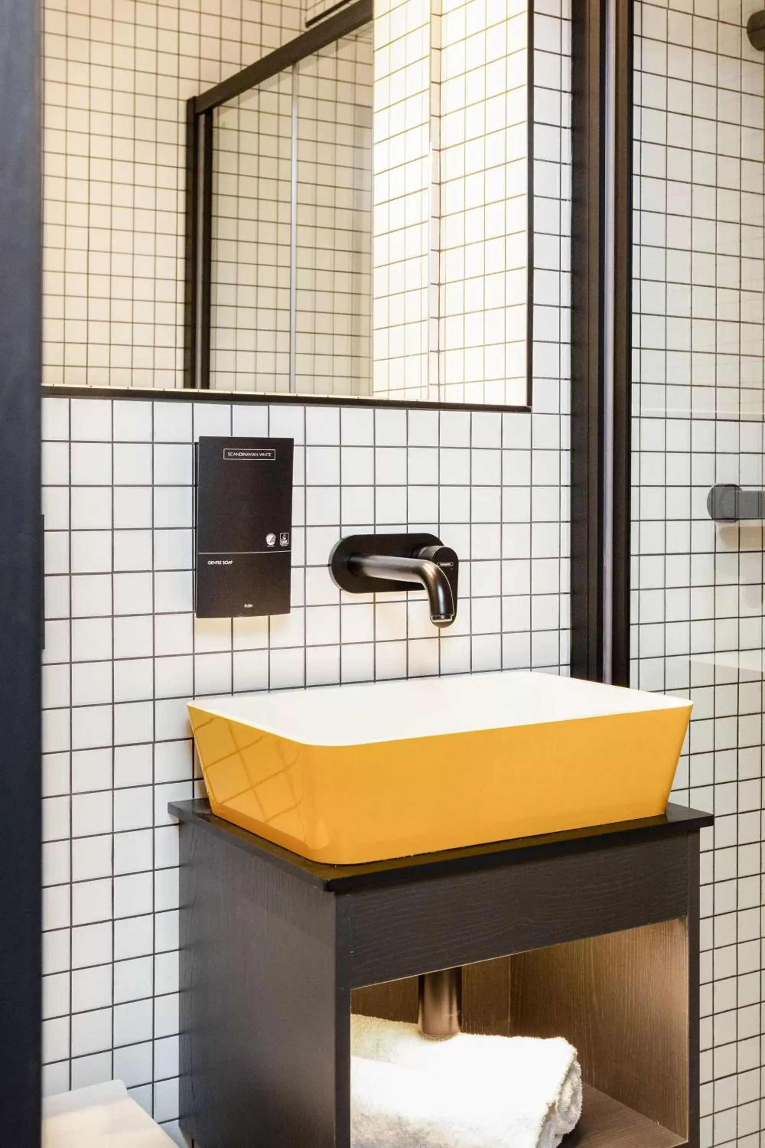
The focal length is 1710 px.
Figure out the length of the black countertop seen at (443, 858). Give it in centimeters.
About 57.8 cm.

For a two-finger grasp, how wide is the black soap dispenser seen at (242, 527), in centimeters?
About 11.5 cm.

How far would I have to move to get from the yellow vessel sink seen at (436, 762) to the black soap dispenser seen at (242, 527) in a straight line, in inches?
About 16.8 in.

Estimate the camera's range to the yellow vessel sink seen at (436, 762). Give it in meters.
About 1.834 m.

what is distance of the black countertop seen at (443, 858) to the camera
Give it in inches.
About 72.5 in.

